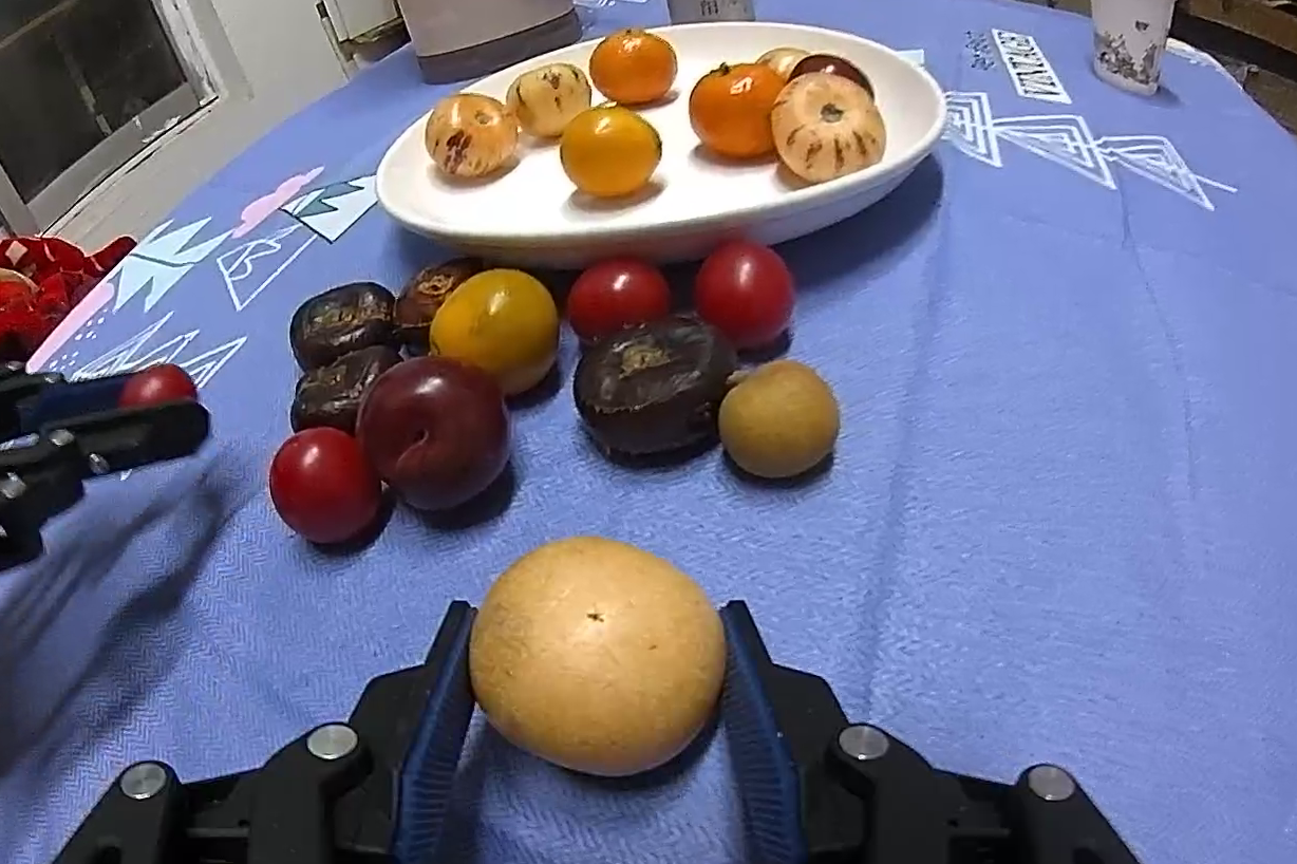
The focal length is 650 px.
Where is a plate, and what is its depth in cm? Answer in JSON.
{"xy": [818, 213], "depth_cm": 18.4}
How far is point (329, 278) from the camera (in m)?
0.287
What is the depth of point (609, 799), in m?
0.116
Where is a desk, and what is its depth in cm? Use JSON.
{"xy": [1082, 504], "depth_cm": 12.9}
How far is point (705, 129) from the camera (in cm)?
24.3
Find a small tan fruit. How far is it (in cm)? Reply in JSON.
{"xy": [777, 419], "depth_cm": 14.5}
